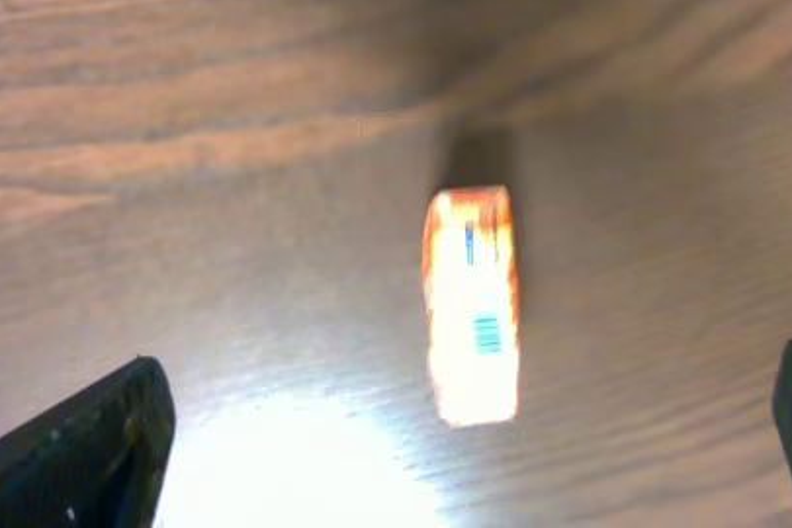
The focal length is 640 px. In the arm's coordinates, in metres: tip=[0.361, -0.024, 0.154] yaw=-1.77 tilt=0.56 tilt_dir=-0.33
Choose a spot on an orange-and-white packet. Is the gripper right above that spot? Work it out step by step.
Orange-and-white packet: pixel (468, 241)
Going straight down, the gripper lands at: (432, 324)
Offset right in the image ~ 0.012 m
Offset up in the image ~ 0.027 m
Image right, in the arm's axes = (cos(yaw), sin(yaw)) = (cos(-1.77), sin(-1.77)) = (-0.198, -0.980)
Image up, in the arm's axes = (-sin(yaw), cos(yaw)) = (0.980, -0.198)
Move = offset right * image right + offset up * image up = 0.012 * (-0.198, -0.980) + 0.027 * (0.980, -0.198) = (0.024, -0.017) m
Target = tip + move = (0.361, -0.024) + (0.024, -0.017) = (0.385, -0.041) m
Length of the move = sqrt(0.024**2 + (-0.017)**2) = 0.029 m
Lined up (within 0.02 m)? 0.029 >= 0.02, so no
